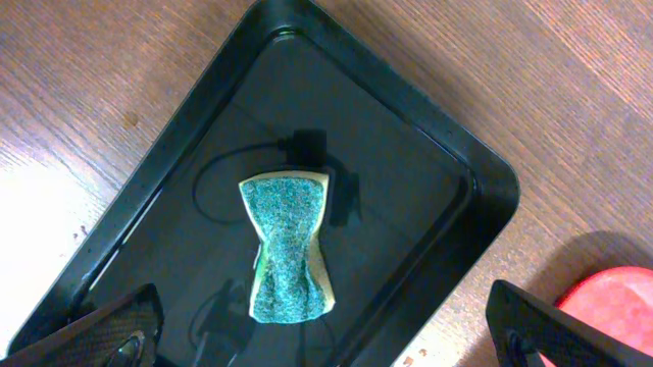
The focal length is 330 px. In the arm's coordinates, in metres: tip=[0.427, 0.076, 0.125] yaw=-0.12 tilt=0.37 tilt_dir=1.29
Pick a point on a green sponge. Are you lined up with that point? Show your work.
Green sponge: pixel (290, 247)
Spot straight below the gripper: (313, 225)
Offset right in the image: about -0.014 m
Offset up in the image: about -0.013 m
Image right, in the arm's axes = (cos(yaw), sin(yaw)) = (cos(-0.12), sin(-0.12)) = (0.993, -0.120)
Image up, in the arm's axes = (-sin(yaw), cos(yaw)) = (0.120, 0.993)
Move = offset right * image right + offset up * image up = -0.014 * (0.993, -0.120) + (-0.013) * (0.120, 0.993) = (-0.015, -0.011) m
Target = tip + move = (0.427, 0.076) + (-0.015, -0.011) = (0.412, 0.065) m
Length of the move = sqrt((-0.015)^2 + (-0.011)^2) = 0.019 m
Lined up (within 0.02 m)? 0.019 < 0.02, so yes
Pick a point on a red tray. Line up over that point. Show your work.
Red tray: pixel (612, 296)
Spot straight below the gripper: (313, 225)
Offset right in the image: about 0.229 m
Offset up in the image: about -0.061 m
Image right, in the arm's axes = (cos(yaw), sin(yaw)) = (cos(-0.12), sin(-0.12)) = (0.993, -0.120)
Image up, in the arm's axes = (-sin(yaw), cos(yaw)) = (0.120, 0.993)
Move = offset right * image right + offset up * image up = 0.229 * (0.993, -0.120) + (-0.061) * (0.120, 0.993) = (0.220, -0.088) m
Target = tip + move = (0.427, 0.076) + (0.220, -0.088) = (0.647, -0.012) m
Length of the move = sqrt(0.220^2 + (-0.088)^2) = 0.237 m
Lined up before the move (within 0.02 m)? 0.237 >= 0.02, so no
